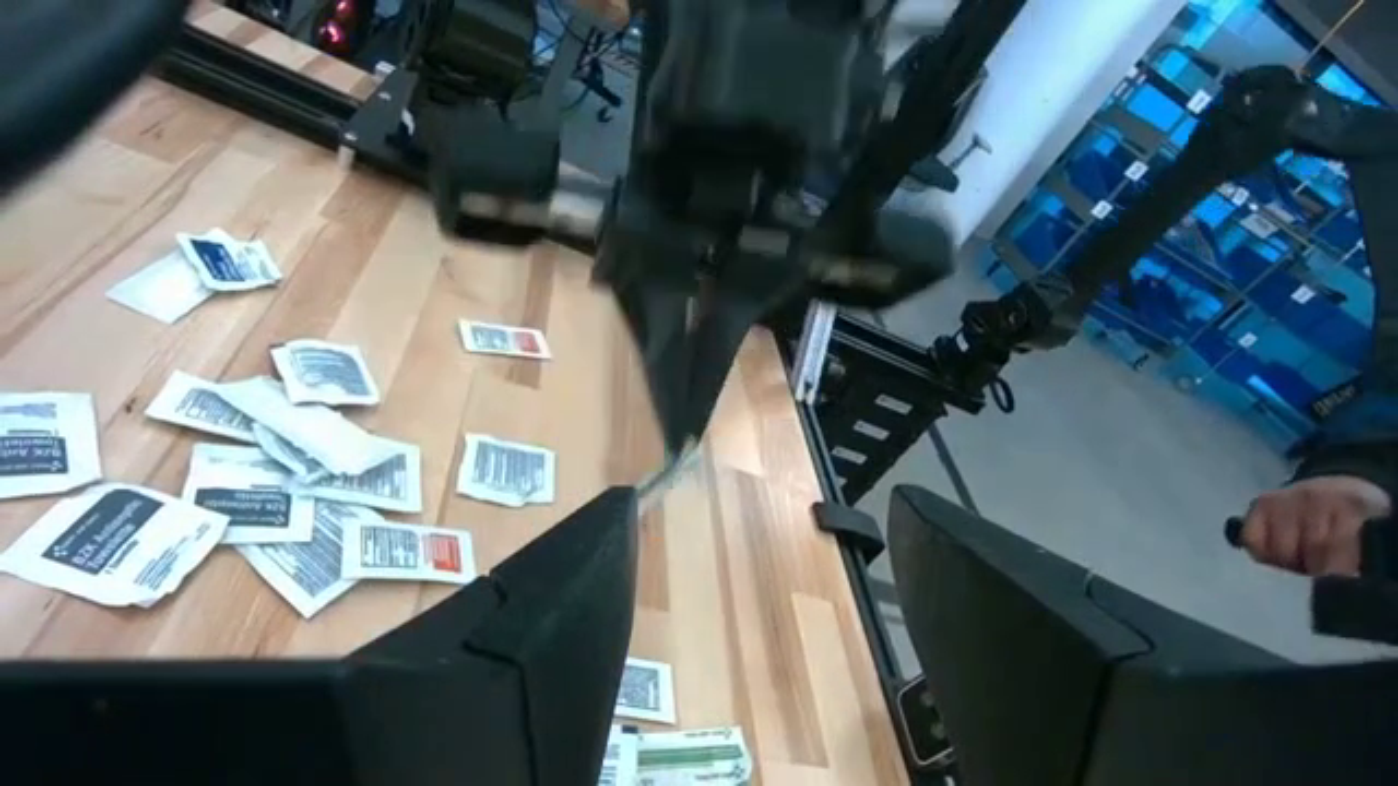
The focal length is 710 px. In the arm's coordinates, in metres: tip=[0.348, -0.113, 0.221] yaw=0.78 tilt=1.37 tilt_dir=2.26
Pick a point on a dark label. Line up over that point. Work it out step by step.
Dark label: at (95, 544)
Where the gripper would land: below the picture
Gap right in the picture ≈ -0.172 m
Gap up in the picture ≈ 0.117 m
Picture right, in the arm's axes = (cos(yaw), sin(yaw)) = (cos(0.78), sin(0.78)) = (0.711, 0.703)
Picture up, in the arm's axes = (-sin(yaw), cos(yaw)) = (-0.703, 0.711)
Move = gap right × picture right + gap up × picture up = -0.172 × (0.711, 0.703) + 0.117 × (-0.703, 0.711) = (-0.205, -0.038) m
Target = tip + move = (0.348, -0.113) + (-0.205, -0.038) = (0.143, -0.151) m
Distance to move = √((-0.205)² + (-0.038)²) = 0.208 m
Lined up to begin with (within 0.02 m)? 0.208 ≥ 0.02, so no
